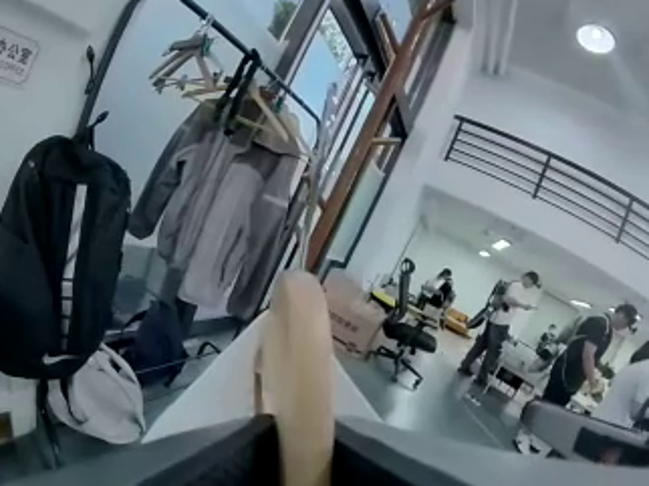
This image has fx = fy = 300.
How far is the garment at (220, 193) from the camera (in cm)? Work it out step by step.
Physical size: about 58.5 cm
Edge pixels: (183, 270), (252, 131)
Apparent size = sqrt((252 - 183)^2 + (270 - 131)^2) = 155 px
Depth = focal length * physical size / apparent size = 300 * 58.5 / 155 = 113.2 cm
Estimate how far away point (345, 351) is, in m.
3.057
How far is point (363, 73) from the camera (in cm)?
209.6
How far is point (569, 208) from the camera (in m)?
3.727
